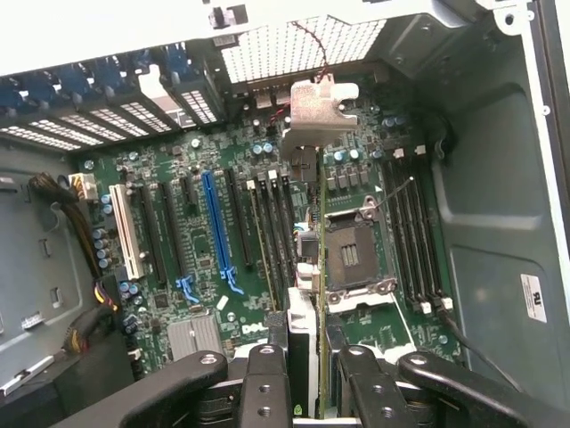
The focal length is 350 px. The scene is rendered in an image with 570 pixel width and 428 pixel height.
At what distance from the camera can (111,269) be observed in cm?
32.4

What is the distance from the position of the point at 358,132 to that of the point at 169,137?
17.6cm

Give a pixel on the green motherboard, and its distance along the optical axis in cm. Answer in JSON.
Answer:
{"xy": [178, 240], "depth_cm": 31.7}

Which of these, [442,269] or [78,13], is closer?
[78,13]

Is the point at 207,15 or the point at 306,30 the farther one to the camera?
the point at 306,30

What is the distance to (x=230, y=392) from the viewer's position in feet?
0.319

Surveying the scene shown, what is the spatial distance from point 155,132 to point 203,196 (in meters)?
0.070

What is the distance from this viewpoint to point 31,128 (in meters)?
0.237

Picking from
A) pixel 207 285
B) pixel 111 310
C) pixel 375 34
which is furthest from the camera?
pixel 207 285

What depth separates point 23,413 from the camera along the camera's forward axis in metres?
0.199

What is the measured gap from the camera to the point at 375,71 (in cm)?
30.2

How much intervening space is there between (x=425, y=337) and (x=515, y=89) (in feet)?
0.755

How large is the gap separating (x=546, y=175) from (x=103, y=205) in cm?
33.3

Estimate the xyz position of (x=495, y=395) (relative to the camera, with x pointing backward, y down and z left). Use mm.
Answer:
(-87, 44, -53)

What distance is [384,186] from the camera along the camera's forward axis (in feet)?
1.085

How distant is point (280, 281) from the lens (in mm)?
326

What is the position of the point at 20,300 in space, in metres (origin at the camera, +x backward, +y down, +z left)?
(-0.232, 0.055, 0.176)

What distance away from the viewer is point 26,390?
0.680 ft
